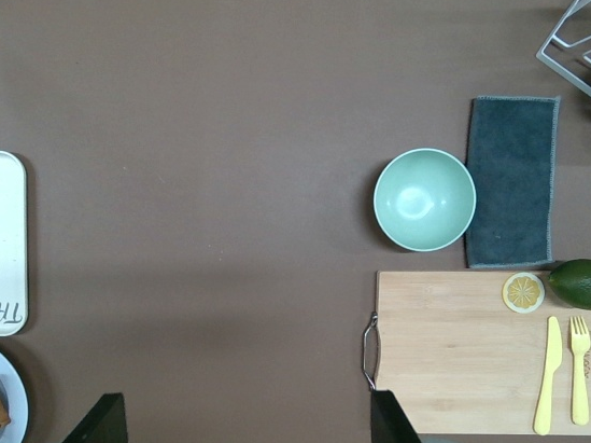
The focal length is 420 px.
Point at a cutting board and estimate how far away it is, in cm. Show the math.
Pixel: (462, 358)
Opposite edges: (489, 432), (492, 272)
Apparent span = sqrt((492 - 489)**2 + (432 - 272)**2) = 160 px
True span ~ 23.5 cm
Depth = focal length * true span / apparent span = 420 * 23.5 / 160 = 61.7 cm
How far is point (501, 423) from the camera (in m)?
0.60
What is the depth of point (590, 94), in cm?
57.8
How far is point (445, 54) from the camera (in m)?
0.58
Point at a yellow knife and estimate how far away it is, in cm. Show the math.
Pixel: (552, 357)
Opposite edges: (541, 435), (557, 321)
Apparent span = sqrt((557 - 541)**2 + (435 - 321)**2) = 115 px
True span ~ 16.6 cm
Depth = focal length * true span / apparent span = 420 * 16.6 / 115 = 60.6 cm
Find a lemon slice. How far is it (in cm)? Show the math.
Pixel: (524, 290)
Opposite edges: (502, 293), (544, 293)
Apparent span = 544 - 502 = 42 px
True span ~ 6.0 cm
Depth = focal length * true span / apparent span = 420 * 6.0 / 42 = 60.0 cm
